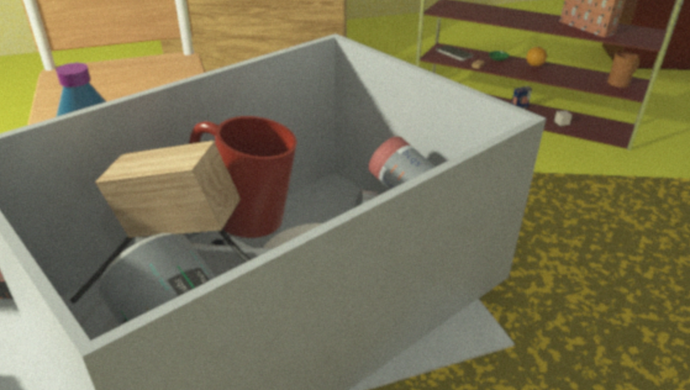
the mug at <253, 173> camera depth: 0.478 meters.
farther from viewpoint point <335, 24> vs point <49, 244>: Point <335, 24>.
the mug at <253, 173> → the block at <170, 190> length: 0.068 meters.
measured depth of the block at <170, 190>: 0.446 meters.
